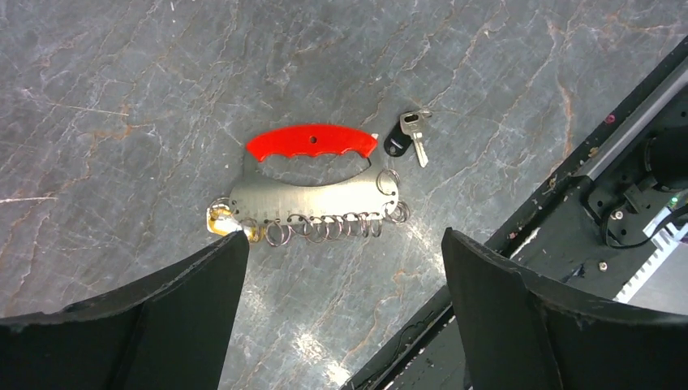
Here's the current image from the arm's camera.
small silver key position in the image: [415, 140]
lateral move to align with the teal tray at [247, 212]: no teal tray in view
